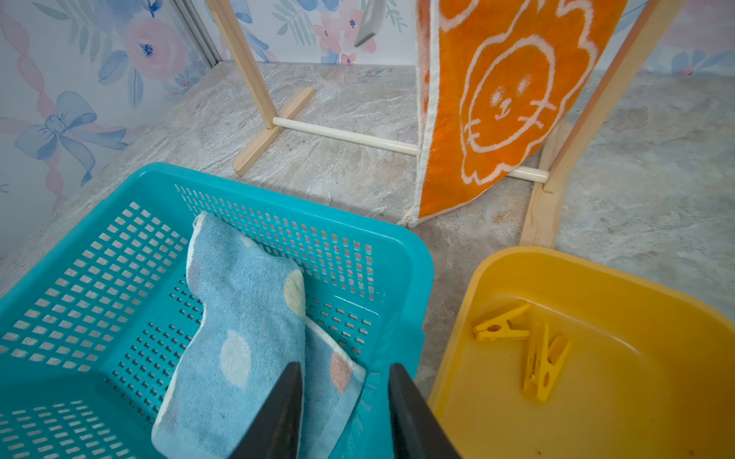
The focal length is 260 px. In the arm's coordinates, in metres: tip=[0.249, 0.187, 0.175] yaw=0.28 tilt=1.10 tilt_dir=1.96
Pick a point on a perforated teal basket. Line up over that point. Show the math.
Perforated teal basket: pixel (397, 245)
Where the gripper would land: (374, 395)
Gap right in the image ≈ 0.021 m
Gap up in the image ≈ 0.090 m
Image right, in the arm's axes = (cos(yaw), sin(yaw)) = (cos(0.28), sin(0.28)) = (0.961, 0.276)
Image up, in the arm's axes = (-sin(yaw), cos(yaw)) = (-0.276, 0.961)
Move = gap right * image right + gap up * image up = 0.021 * (0.961, 0.276) + 0.090 * (-0.276, 0.961) = (-0.005, 0.092) m
Goal = tip + move = (0.249, 0.187) + (-0.005, 0.092) = (0.244, 0.279) m
Length of the move = sqrt((-0.005)^2 + 0.092^2) = 0.092 m
Lined up already (within 0.02 m)? 0.092 >= 0.02, so no
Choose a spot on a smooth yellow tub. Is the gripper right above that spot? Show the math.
Smooth yellow tub: pixel (577, 261)
Where the gripper would land: (374, 395)
Gap right in the image ≈ 0.157 m
Gap up in the image ≈ 0.086 m
Image right, in the arm's axes = (cos(yaw), sin(yaw)) = (cos(0.28), sin(0.28)) = (0.961, 0.276)
Image up, in the arm's axes = (-sin(yaw), cos(yaw)) = (-0.276, 0.961)
Move = gap right * image right + gap up * image up = 0.157 * (0.961, 0.276) + 0.086 * (-0.276, 0.961) = (0.127, 0.126) m
Goal = tip + move = (0.249, 0.187) + (0.127, 0.126) = (0.376, 0.313) m
Length of the move = sqrt(0.127^2 + 0.126^2) = 0.179 m
Lined up (within 0.02 m)? 0.179 >= 0.02, so no
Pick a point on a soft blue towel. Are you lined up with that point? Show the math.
Soft blue towel: pixel (238, 329)
Where the gripper would land: (374, 395)
Gap right in the image ≈ -0.118 m
Gap up in the image ≈ 0.047 m
Image right, in the arm's axes = (cos(yaw), sin(yaw)) = (cos(0.28), sin(0.28)) = (0.961, 0.276)
Image up, in the arm's axes = (-sin(yaw), cos(yaw)) = (-0.276, 0.961)
Move = gap right * image right + gap up * image up = -0.118 * (0.961, 0.276) + 0.047 * (-0.276, 0.961) = (-0.126, 0.013) m
Goal = tip + move = (0.249, 0.187) + (-0.126, 0.013) = (0.123, 0.200) m
Length of the move = sqrt((-0.126)^2 + 0.013^2) = 0.127 m
Lined up (within 0.02 m)? 0.127 >= 0.02, so no
